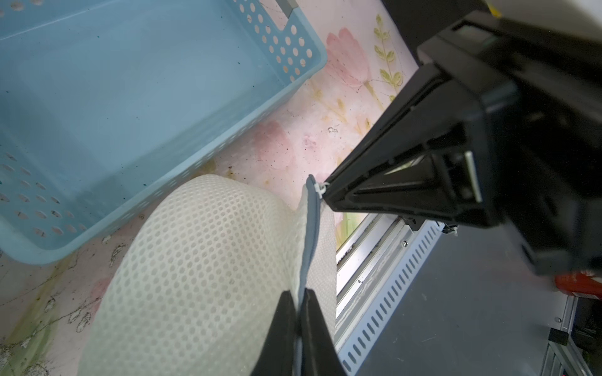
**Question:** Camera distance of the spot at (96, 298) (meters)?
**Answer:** I'd say 0.199 meters.

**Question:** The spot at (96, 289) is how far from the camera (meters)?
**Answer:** I'd estimate 0.199 meters.

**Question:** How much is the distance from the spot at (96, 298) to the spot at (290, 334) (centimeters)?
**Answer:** Around 23.3 centimeters.

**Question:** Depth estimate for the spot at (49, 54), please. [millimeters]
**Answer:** About 207 millimeters from the camera.

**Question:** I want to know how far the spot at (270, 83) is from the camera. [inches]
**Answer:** 11.8 inches from the camera.

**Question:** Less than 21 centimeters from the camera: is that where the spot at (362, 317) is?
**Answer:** no

